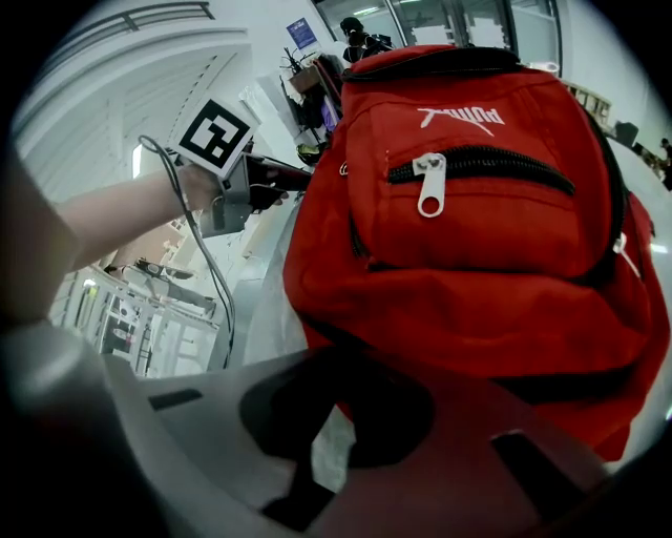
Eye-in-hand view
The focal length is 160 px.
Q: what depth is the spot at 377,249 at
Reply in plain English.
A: Maybe 9.9 cm.
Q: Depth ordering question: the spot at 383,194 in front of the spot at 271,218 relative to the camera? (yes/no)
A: Yes.
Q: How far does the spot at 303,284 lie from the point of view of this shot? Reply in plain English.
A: Roughly 11.6 cm from the viewpoint.
